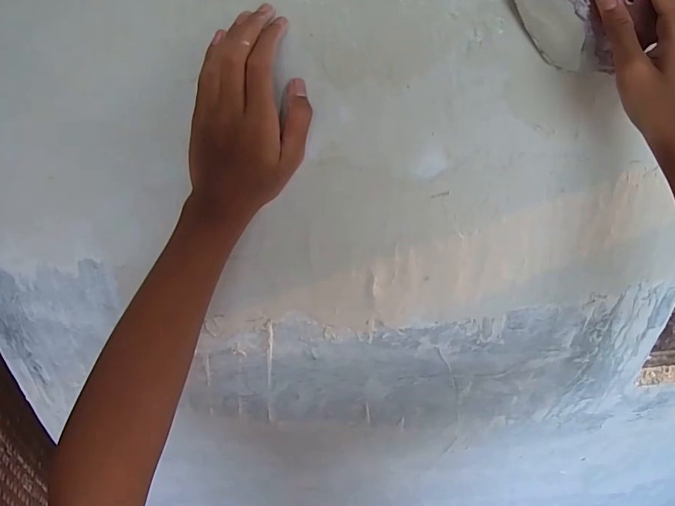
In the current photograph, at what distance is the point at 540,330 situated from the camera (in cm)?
46.9

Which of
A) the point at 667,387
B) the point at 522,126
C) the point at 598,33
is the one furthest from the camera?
the point at 667,387

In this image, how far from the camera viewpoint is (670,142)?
234 mm

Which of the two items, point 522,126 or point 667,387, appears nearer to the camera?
point 522,126

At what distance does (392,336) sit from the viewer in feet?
1.556

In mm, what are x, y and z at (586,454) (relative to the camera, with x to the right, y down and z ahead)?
(408, 344, 634)

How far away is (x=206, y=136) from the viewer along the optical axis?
0.321m

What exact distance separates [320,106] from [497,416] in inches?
17.93

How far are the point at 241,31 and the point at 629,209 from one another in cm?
38.1

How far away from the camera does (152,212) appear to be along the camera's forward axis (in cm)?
38.8

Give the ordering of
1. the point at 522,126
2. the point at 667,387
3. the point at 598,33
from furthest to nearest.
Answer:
the point at 667,387 → the point at 522,126 → the point at 598,33

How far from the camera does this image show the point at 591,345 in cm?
48.2

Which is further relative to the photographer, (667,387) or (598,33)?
(667,387)

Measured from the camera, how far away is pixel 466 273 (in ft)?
1.405

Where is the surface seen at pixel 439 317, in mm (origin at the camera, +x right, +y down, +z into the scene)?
(104, 66, 459)

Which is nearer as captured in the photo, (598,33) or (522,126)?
(598,33)

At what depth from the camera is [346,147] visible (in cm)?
36.0

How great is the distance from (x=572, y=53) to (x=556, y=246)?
19.4cm

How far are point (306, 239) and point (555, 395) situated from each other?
1.283 feet

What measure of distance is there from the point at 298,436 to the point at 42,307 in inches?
14.77

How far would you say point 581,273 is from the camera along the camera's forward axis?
1.397 feet

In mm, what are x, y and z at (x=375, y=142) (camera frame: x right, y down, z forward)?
(29, -88, 356)

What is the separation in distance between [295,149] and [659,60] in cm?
26.5
